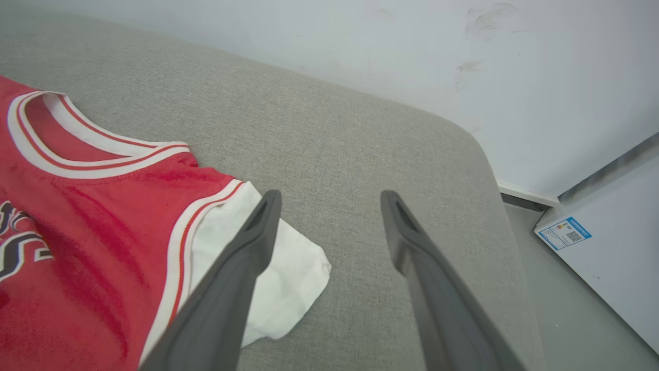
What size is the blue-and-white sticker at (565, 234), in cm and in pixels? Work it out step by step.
Real span ≈ 7.3 cm
Edge pixels: (559, 222), (570, 244)
Apparent span = √((570 - 559)² + (244 - 222)²) = 25 px
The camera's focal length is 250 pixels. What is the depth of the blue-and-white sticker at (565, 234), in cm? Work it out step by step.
Depth = focal length · real span / apparent span = 250 · 7.3 / 25 = 73.0 cm
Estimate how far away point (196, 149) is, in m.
0.257
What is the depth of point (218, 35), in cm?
55.7
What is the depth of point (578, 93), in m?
0.525
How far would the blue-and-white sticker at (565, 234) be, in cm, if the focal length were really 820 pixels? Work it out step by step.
Depth = focal length · real span / apparent span = 820 · 7.3 / 25 = 239.4 cm
